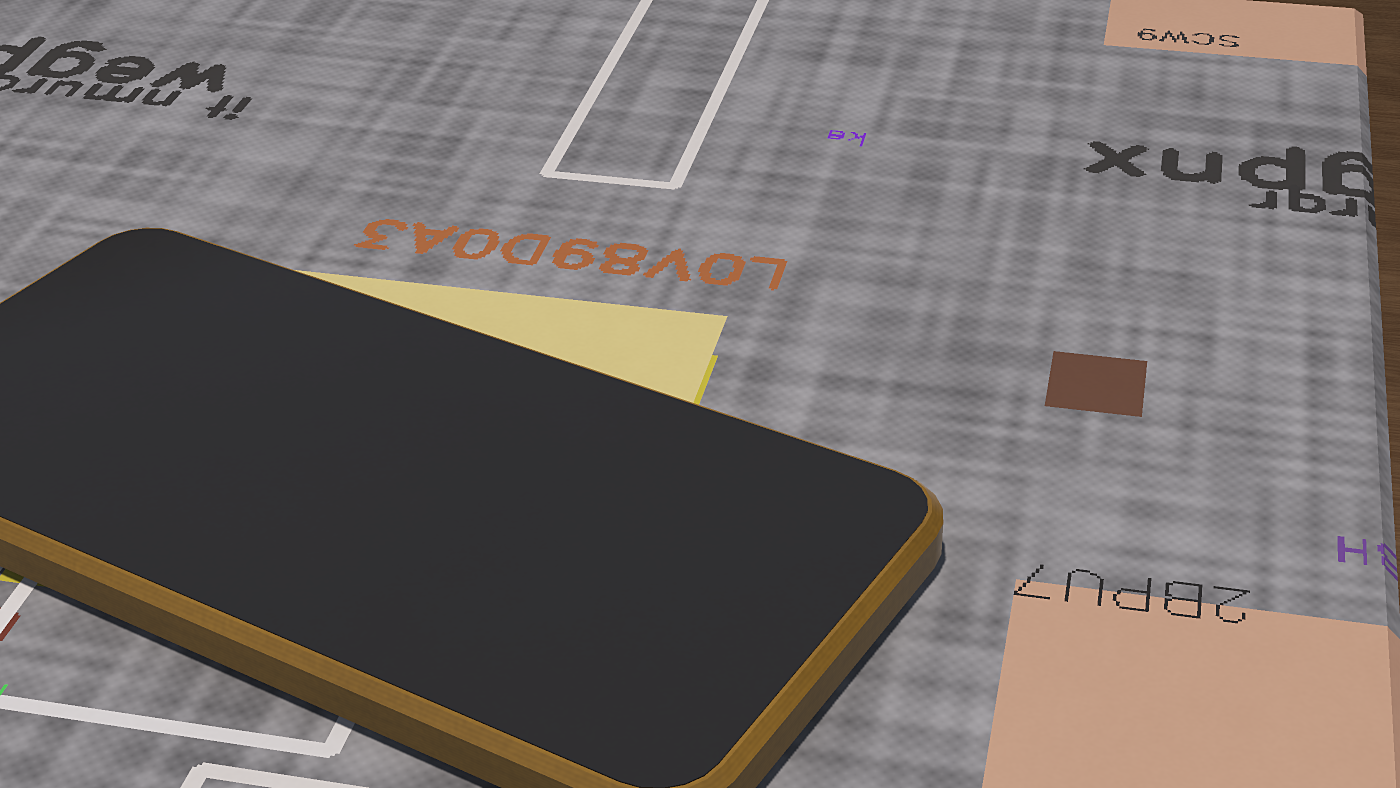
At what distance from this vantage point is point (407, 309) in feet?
1.04

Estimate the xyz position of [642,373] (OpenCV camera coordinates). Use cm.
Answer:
(-0.8, -0.3, 31.8)

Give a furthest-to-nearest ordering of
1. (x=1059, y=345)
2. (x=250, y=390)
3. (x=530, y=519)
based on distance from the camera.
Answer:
(x=1059, y=345)
(x=250, y=390)
(x=530, y=519)

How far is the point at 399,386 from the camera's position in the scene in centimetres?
30.1

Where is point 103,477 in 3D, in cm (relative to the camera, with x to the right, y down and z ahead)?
(-7.7, 1.1, 28.5)

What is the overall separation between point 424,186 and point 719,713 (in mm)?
146

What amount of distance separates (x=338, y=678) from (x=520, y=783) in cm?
2.6

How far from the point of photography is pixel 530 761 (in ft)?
0.79

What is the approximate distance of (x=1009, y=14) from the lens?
1.370ft

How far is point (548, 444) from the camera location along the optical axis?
290mm

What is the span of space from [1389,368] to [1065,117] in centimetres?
152.7

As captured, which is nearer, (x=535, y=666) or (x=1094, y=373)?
(x=535, y=666)

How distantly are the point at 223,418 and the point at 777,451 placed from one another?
0.07 meters

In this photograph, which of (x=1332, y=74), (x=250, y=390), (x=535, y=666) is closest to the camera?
(x=535, y=666)

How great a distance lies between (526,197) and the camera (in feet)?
1.19

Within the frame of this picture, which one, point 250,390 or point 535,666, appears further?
point 250,390

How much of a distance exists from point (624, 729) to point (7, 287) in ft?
0.49

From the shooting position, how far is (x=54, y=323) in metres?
0.32

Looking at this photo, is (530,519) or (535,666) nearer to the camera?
(535,666)

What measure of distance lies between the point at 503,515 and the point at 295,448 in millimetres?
32

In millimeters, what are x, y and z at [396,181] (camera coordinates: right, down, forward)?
(-51, -36, 367)

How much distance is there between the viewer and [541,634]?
25.8 centimetres

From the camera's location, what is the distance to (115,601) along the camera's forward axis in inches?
10.64
